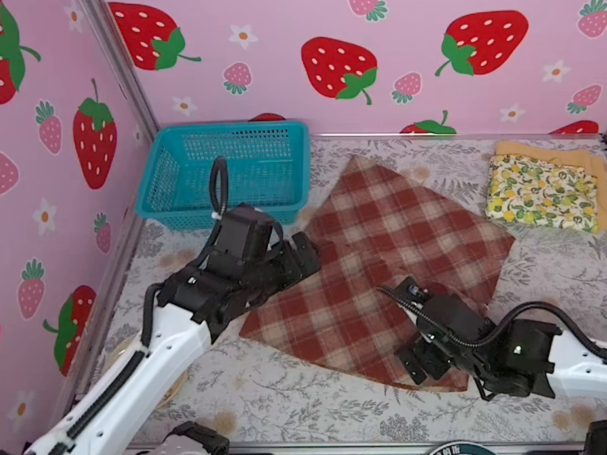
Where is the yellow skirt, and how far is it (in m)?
(580, 159), 1.182 m
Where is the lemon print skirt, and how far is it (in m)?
(556, 196), 1.079 m
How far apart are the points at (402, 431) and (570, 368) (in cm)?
38.9
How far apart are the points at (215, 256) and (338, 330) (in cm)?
37.7
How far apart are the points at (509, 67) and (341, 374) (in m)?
0.768
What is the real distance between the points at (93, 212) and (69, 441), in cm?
67.7
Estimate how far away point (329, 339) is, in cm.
88.3
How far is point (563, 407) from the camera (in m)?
0.829
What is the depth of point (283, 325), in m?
0.896
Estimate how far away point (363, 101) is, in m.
1.190
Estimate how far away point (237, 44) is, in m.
1.073
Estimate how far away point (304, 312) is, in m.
0.922
